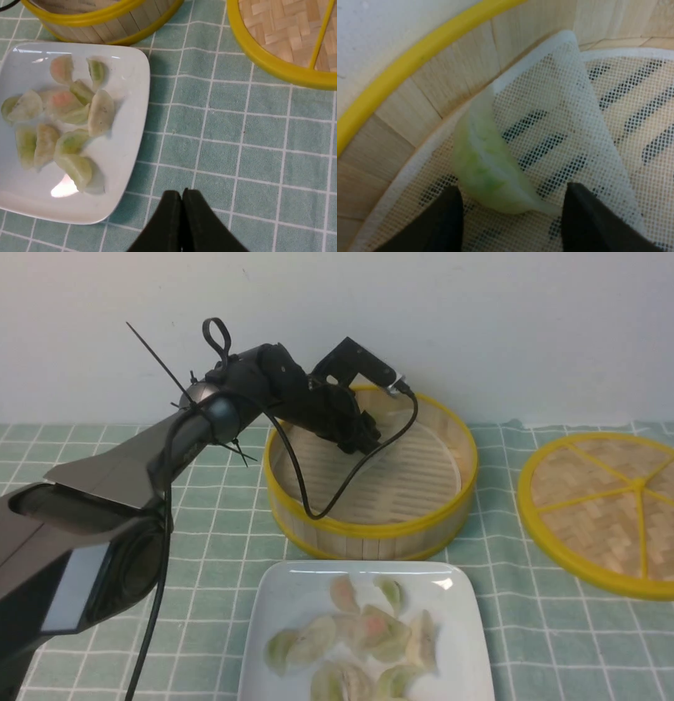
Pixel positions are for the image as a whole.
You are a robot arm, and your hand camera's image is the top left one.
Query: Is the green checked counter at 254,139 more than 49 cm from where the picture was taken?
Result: nope
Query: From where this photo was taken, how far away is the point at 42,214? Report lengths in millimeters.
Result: 398 mm
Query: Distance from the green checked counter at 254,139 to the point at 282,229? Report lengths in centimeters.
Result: 10.2 cm
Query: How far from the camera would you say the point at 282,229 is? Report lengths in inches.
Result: 13.2 in
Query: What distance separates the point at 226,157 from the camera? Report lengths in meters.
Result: 0.373 m
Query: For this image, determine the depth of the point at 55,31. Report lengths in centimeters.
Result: 46.0 cm
